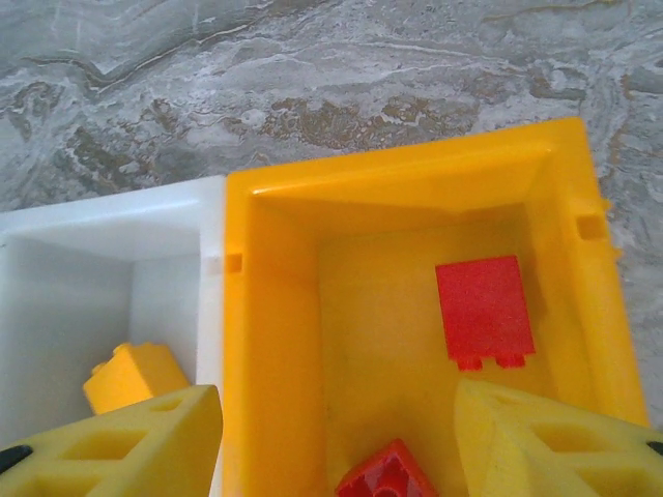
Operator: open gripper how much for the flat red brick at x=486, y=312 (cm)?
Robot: 3 cm
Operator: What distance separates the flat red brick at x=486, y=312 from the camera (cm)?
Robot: 16 cm
